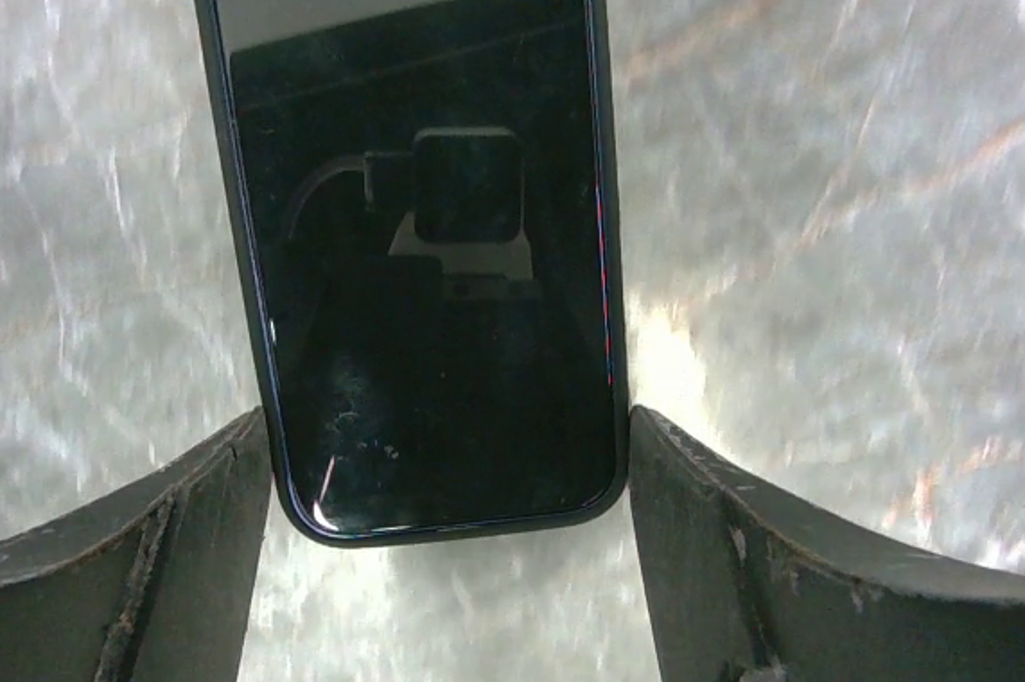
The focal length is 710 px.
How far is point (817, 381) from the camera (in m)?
0.154
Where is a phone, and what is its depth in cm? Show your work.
Location: (408, 61)
Edge pixels: (234, 229), (615, 205)
Size in the image = sqrt((615 - 234)**2 + (229 - 205)**2) = 382 px
Real size ~ 7.5 cm
Depth = focal length * real size / size in the image = 710 * 7.5 / 382 = 13.9 cm
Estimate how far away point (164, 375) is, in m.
0.159
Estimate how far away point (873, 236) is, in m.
0.147
